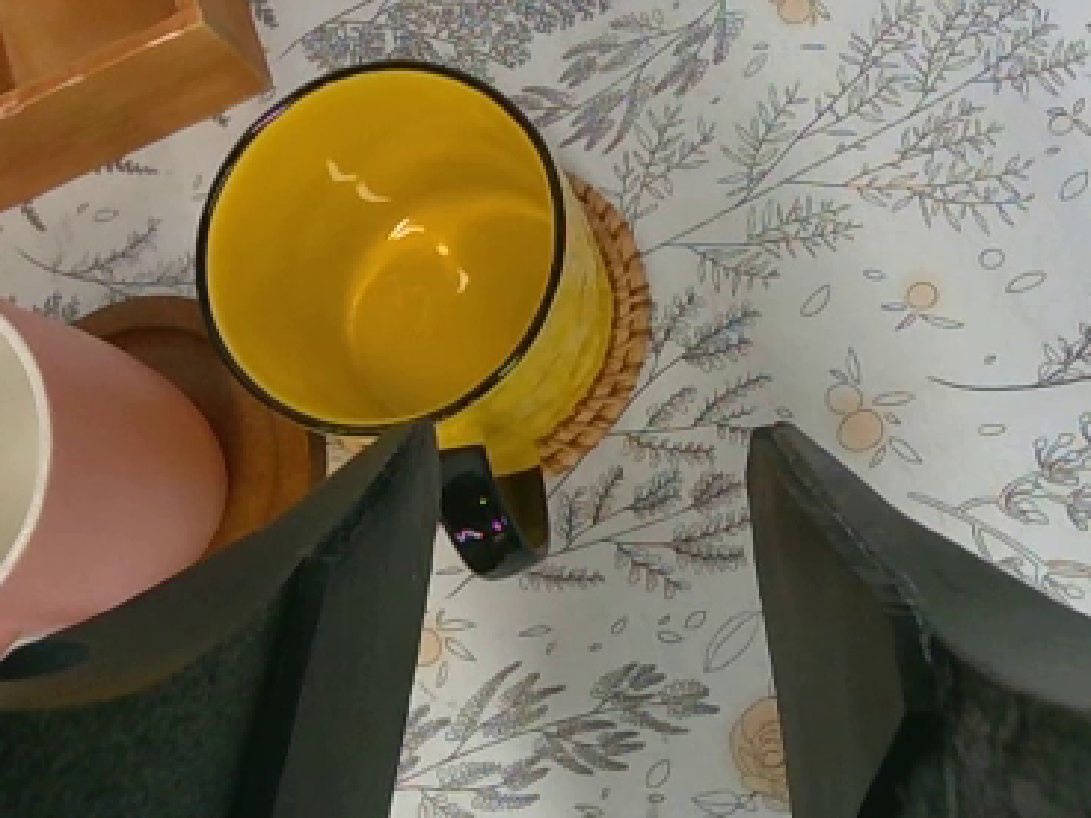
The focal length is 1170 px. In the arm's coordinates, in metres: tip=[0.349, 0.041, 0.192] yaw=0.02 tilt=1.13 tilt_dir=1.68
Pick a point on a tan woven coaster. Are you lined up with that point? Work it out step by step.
Tan woven coaster: at (609, 395)
Spot straight below the gripper: (721, 535)
Gap right in the image ≈ -0.031 m
Gap up in the image ≈ 0.040 m
Image right, in the arm's axes = (cos(yaw), sin(yaw)) = (cos(0.02), sin(0.02)) = (1.000, 0.020)
Image up, in the arm's axes = (-sin(yaw), cos(yaw)) = (-0.020, 1.000)
Move = gap right × image right + gap up × image up = -0.031 × (1.000, 0.020) + 0.040 × (-0.020, 1.000) = (-0.032, 0.039) m
New position = tip + move = (0.349, 0.041) + (-0.032, 0.039) = (0.317, 0.080) m
Length of the move = √((-0.032)² + 0.039²) = 0.050 m
Lined up (within 0.02 m)? 0.050 ≥ 0.02, so no
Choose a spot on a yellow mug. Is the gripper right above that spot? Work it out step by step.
Yellow mug: at (398, 262)
Spot straight below the gripper: (721, 535)
Gap right in the image ≈ -0.092 m
Gap up in the image ≈ 0.080 m
Image right, in the arm's axes = (cos(yaw), sin(yaw)) = (cos(0.02), sin(0.02)) = (1.000, 0.020)
Image up, in the arm's axes = (-sin(yaw), cos(yaw)) = (-0.020, 1.000)
Move = gap right × image right + gap up × image up = -0.092 × (1.000, 0.020) + 0.080 × (-0.020, 1.000) = (-0.094, 0.078) m
New position = tip + move = (0.349, 0.041) + (-0.094, 0.078) = (0.255, 0.119) m
Length of the move = √((-0.094)² + 0.078²) = 0.122 m
Lined up (within 0.02 m)? 0.122 ≥ 0.02, so no
